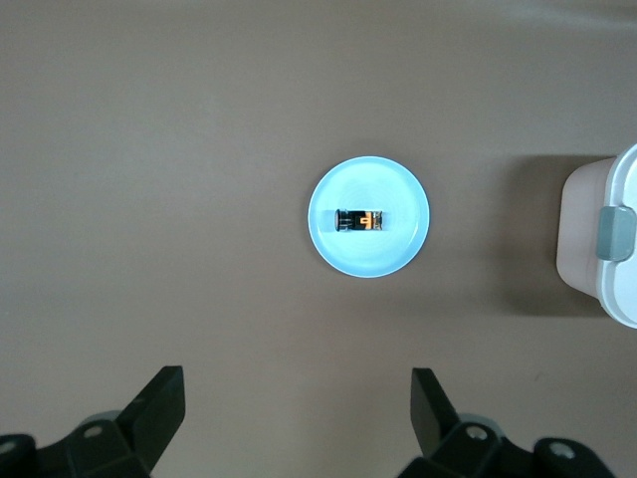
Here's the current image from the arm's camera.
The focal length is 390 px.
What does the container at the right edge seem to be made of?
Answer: It seems to be made of plastic.
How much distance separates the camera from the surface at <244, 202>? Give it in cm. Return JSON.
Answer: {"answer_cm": 60.8}
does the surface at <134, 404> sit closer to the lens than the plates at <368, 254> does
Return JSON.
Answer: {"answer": true}
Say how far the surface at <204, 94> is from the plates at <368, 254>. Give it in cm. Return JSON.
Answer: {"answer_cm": 35.5}
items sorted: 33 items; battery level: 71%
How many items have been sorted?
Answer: 33 items have been sorted.
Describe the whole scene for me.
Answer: A light blue round plate sits on a plain greyish surface with a small battery lying on it. Part of a pale container with a clip on its side shows at the right edge. Two black gripper fingers reach in from the bottom of the view.
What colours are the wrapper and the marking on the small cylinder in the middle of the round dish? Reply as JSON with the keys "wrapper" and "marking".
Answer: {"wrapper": "black", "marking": "orange"}
